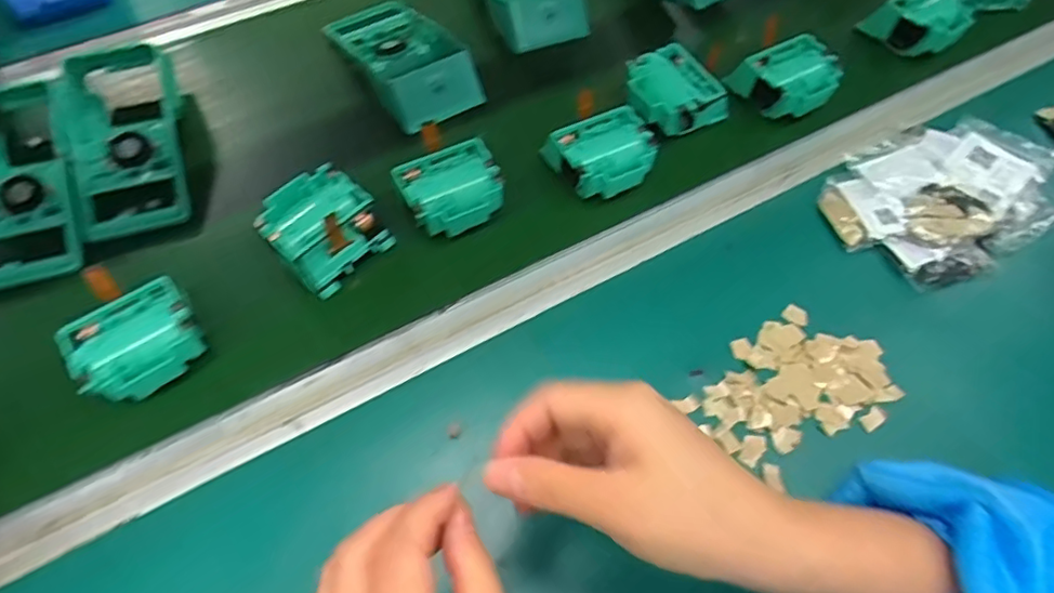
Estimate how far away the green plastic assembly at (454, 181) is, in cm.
49.4
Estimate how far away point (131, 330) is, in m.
0.410
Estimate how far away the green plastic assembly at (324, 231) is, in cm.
48.5
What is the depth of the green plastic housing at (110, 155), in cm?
52.3
